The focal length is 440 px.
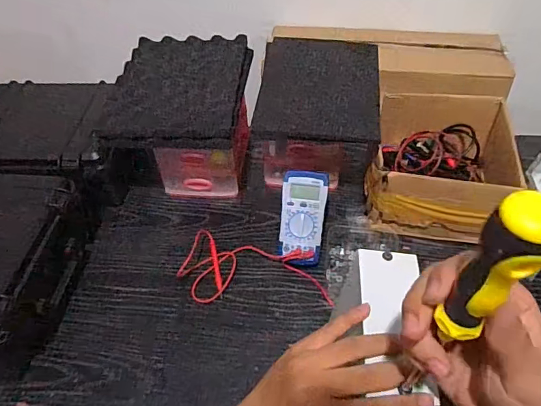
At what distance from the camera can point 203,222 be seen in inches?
28.88

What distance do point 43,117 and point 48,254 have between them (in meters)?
0.269

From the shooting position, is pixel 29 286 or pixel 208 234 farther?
pixel 208 234

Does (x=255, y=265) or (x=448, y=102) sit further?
(x=448, y=102)

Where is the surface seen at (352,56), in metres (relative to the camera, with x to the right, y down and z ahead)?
(0.138, -0.247, 0.731)

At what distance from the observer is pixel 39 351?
0.594 m

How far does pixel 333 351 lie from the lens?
357mm

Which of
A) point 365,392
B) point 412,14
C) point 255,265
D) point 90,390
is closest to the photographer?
point 365,392

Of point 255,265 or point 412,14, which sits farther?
point 412,14

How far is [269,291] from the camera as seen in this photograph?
0.649 metres

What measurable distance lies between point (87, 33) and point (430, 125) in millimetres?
853

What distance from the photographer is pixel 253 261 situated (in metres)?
0.673

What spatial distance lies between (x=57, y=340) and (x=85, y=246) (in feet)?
0.493

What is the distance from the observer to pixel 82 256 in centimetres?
68.7

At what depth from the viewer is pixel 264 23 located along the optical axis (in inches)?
43.17

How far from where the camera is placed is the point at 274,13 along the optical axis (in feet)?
3.529

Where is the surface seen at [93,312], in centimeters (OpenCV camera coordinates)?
(-25.2, 15.7, 62.9)

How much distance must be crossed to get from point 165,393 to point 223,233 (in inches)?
9.89

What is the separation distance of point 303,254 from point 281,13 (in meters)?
0.686

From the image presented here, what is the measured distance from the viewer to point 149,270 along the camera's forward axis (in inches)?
26.86

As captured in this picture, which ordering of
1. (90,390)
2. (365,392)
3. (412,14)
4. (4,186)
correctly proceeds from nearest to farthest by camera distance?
1. (365,392)
2. (90,390)
3. (4,186)
4. (412,14)

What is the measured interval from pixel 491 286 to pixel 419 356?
84mm

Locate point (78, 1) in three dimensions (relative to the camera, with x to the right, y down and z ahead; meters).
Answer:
(-0.455, -0.479, 1.037)
